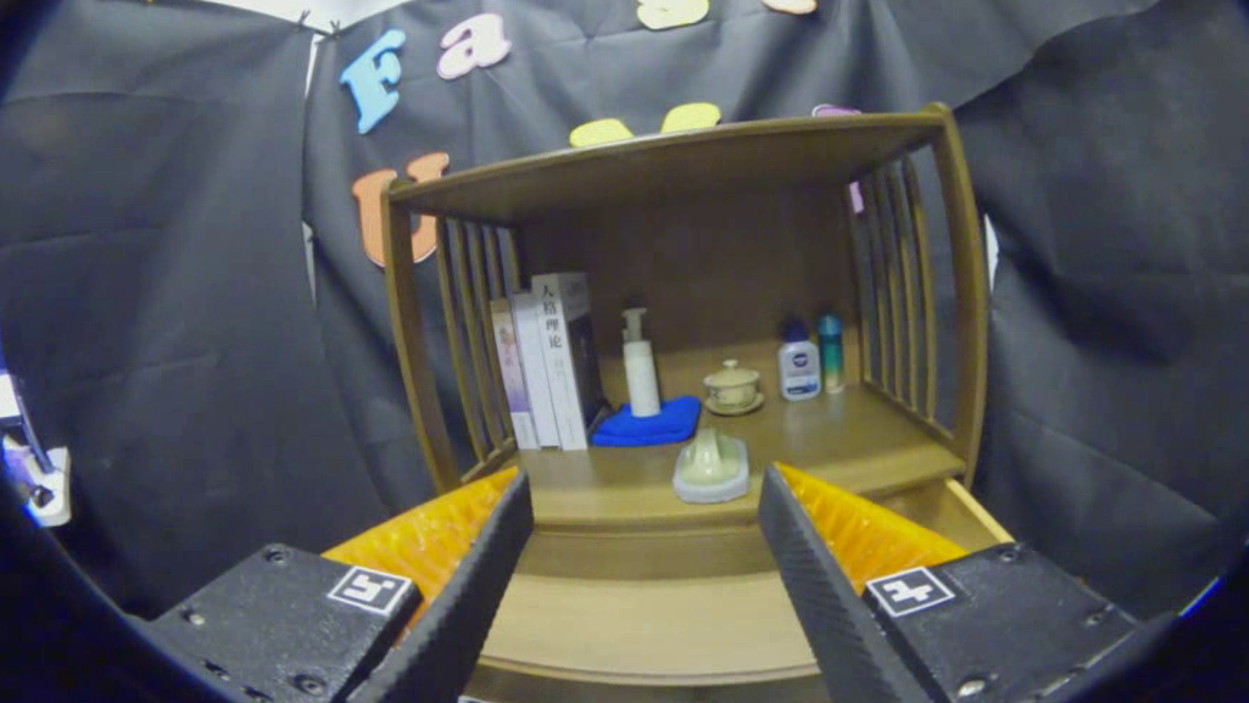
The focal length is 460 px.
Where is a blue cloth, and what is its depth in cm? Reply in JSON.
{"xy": [625, 432], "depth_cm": 58.4}
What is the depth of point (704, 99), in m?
1.009
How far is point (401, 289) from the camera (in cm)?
40.9
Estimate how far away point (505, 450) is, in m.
0.555
